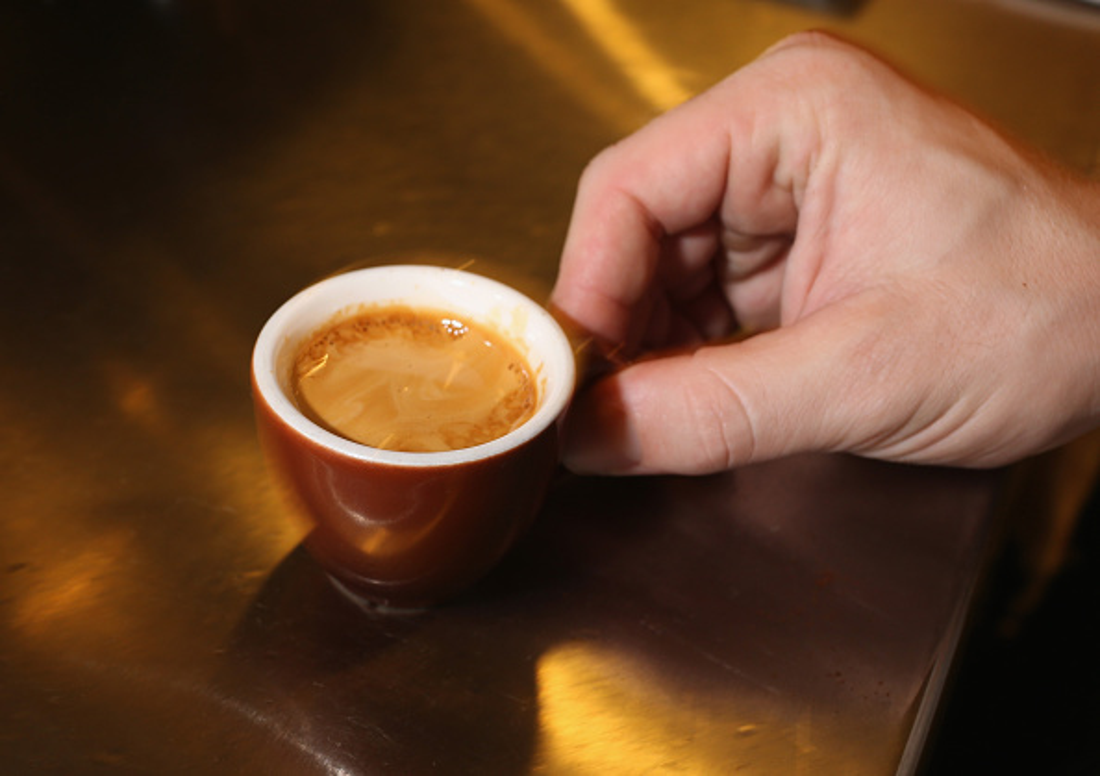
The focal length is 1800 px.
- teleop here, will the espresso cup at (412, 491) fit between the pads at 3 centimetres open? Format: JSON
- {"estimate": false}
- Estimate the true distance between the espresso coffee at (413, 380) and the cup rim at (397, 458). Give it in cm. Format: JSON
- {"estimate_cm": 4.5}
- Tell me how long the espresso coffee is, end to end. Give it in cm. Format: JSON
- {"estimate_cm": 5.1}
- What's the biggest dimension of the cup rim? Give it in cm. Format: JSON
- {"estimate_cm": 6.5}
